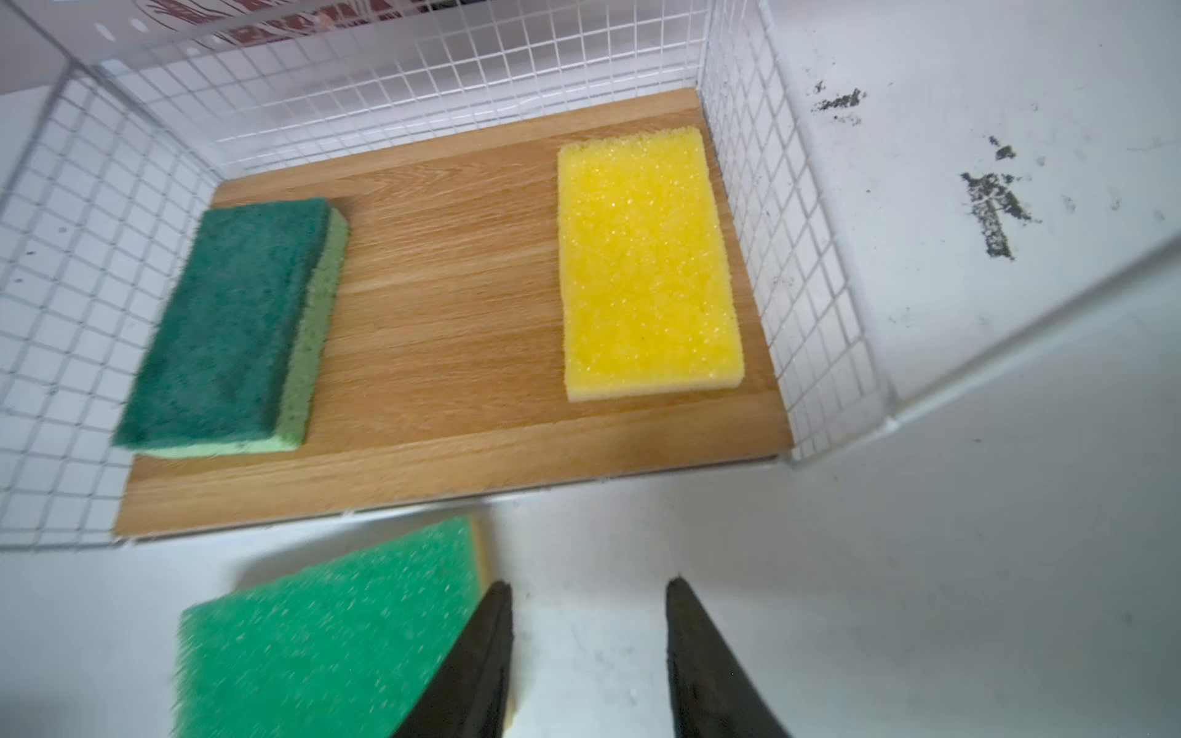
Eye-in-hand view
1. Pushing the dark green sponge at pixel x=229, y=327 away from the yellow sponge at pixel x=650, y=265: right or left, camera view?
Left.
2. To pan the camera from the dark green sponge at pixel x=229, y=327 toward the yellow sponge at pixel x=650, y=265, which way should it not turn, left or right?
Left.
